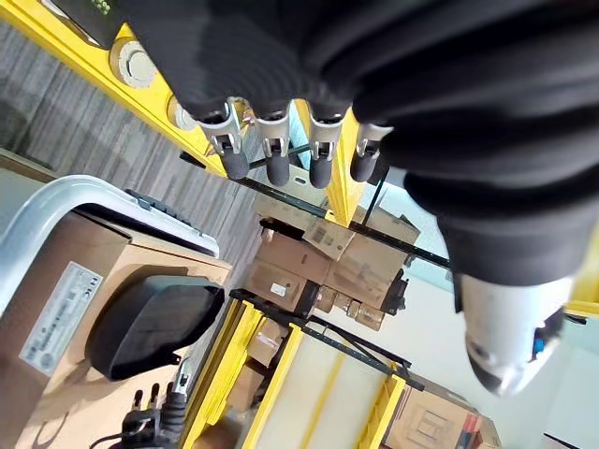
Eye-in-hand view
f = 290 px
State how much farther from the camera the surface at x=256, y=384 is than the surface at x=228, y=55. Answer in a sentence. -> Depth difference is 199.1 cm.
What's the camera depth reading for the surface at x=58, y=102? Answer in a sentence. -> The camera is 70.4 cm from the surface at x=58, y=102.
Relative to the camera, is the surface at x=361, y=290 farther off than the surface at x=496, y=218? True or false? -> True
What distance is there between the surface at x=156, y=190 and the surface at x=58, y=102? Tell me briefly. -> Approximately 42.9 cm.
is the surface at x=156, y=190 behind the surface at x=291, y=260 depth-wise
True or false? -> False
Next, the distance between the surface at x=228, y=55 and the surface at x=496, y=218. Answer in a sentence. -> They're about 7.4 cm apart.
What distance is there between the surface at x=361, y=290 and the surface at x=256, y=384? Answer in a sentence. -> I get 99.6 cm.
